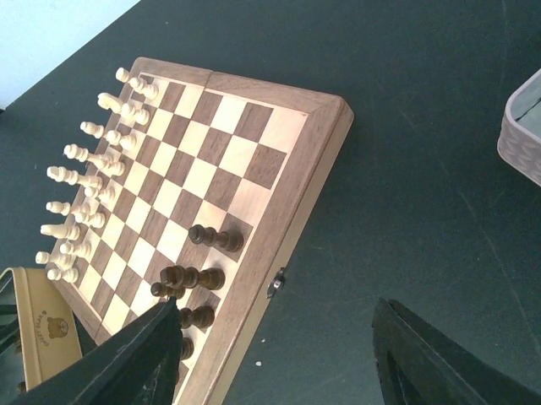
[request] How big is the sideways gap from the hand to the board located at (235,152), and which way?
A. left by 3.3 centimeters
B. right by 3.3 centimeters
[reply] A.
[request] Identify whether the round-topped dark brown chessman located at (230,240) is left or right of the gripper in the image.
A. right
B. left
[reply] B.
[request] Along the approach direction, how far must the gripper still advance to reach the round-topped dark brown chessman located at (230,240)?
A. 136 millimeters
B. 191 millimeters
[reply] A.
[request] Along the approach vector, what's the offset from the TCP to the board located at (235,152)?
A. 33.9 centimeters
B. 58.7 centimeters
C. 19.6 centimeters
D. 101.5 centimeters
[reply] C.
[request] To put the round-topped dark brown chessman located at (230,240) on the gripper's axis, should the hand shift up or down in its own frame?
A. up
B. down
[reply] B.
